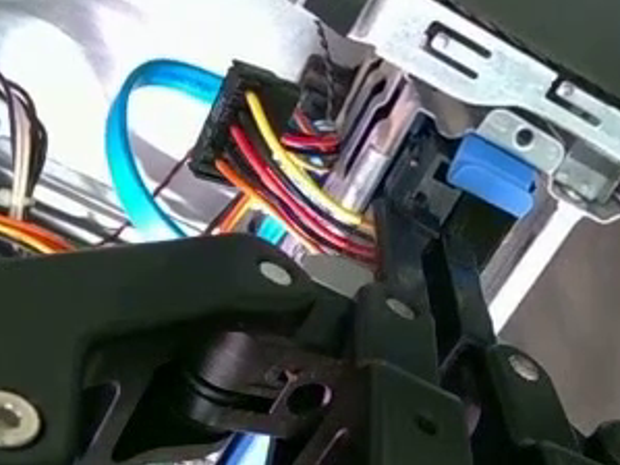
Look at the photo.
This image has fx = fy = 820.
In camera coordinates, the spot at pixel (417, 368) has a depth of 108 millimeters.
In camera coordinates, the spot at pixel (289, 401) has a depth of 111 millimeters.
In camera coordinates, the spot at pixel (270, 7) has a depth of 301 millimeters.
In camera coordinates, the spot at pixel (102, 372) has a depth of 90 millimeters.
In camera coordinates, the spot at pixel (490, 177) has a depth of 155 millimeters.
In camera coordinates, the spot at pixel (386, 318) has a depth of 117 millimeters.
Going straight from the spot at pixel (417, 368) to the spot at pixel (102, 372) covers 41 millimeters.
